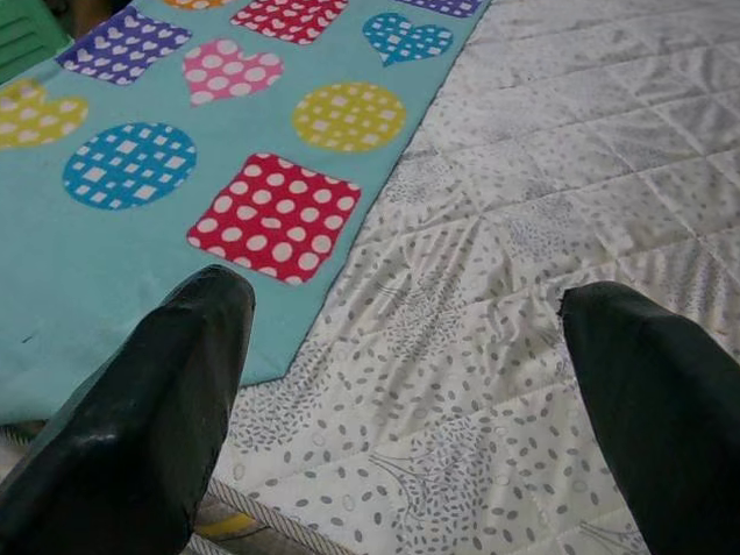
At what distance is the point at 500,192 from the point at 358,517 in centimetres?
34.6

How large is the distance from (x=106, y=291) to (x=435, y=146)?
0.371 meters

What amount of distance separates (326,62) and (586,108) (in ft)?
1.104

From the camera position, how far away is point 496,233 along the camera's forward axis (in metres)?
0.478

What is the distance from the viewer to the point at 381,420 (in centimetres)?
37.2

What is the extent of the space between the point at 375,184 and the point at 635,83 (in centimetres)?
39.8

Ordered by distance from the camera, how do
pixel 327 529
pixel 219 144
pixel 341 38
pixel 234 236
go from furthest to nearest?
pixel 341 38 > pixel 219 144 > pixel 234 236 > pixel 327 529

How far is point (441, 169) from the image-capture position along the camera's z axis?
52.4 centimetres

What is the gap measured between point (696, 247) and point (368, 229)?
13.01 inches

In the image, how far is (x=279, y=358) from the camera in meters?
0.391

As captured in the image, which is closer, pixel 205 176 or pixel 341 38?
pixel 205 176

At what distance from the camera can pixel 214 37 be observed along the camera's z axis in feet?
2.076

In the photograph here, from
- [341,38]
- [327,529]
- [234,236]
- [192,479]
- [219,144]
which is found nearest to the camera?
[192,479]

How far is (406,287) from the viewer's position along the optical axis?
441 mm

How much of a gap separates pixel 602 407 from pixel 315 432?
0.304 m

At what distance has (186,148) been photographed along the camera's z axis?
1.695 ft

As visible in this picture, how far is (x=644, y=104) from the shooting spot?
1.959ft

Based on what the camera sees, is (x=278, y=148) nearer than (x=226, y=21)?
Yes

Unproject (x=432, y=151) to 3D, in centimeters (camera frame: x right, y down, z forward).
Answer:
(7.0, -14.3, 53.8)

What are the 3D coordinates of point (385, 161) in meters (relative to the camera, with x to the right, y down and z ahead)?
(0.017, -0.128, 0.521)

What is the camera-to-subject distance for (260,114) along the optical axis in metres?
0.553

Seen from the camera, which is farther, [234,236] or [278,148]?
[278,148]

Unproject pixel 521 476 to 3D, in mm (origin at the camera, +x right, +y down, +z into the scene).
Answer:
(113, 148, 352)
